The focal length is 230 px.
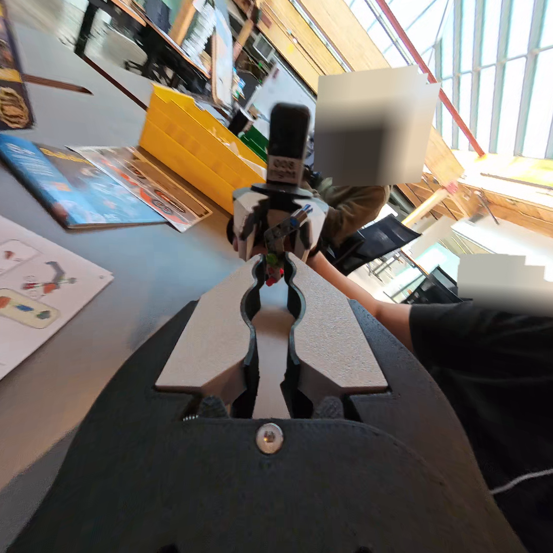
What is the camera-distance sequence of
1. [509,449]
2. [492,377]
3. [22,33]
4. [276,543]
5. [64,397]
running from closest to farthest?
1. [276,543]
2. [64,397]
3. [509,449]
4. [492,377]
5. [22,33]

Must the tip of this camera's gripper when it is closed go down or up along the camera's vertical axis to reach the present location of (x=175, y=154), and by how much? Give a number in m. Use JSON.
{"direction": "up", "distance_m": 0.213}

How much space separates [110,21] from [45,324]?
6.383m

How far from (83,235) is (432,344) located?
0.492 metres

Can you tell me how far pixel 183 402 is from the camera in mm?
61

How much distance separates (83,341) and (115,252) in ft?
0.330

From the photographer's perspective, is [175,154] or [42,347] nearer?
[42,347]

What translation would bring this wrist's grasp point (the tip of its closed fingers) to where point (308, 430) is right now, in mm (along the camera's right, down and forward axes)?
(8, 48, -101)

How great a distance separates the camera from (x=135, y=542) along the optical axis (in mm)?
38

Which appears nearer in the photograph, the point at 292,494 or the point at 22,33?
the point at 292,494

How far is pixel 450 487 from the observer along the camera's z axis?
46 mm

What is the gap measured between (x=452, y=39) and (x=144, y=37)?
6.002 metres

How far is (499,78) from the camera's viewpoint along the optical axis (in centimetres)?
454.8

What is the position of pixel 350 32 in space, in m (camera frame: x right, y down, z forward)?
(1.430, -4.682, 4.455)

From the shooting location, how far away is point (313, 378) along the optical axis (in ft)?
0.223

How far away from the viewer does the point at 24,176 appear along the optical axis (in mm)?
213

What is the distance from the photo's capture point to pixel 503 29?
4109 millimetres

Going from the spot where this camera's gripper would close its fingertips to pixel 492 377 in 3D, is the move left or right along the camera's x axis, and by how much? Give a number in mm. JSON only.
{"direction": "right", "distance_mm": 296}

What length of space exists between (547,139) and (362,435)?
705.0 cm

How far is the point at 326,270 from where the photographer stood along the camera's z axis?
391mm

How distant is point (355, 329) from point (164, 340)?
0.215 ft

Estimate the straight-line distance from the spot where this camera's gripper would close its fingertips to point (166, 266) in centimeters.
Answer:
16.8

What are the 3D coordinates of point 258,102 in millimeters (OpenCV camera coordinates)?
(-246, -2423, 3229)

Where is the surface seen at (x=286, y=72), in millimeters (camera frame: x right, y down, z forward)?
(131, -2683, 3055)

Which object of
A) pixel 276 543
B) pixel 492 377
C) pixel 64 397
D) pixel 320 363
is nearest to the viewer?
pixel 276 543

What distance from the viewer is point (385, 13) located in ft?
14.275

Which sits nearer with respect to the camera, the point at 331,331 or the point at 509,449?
the point at 331,331
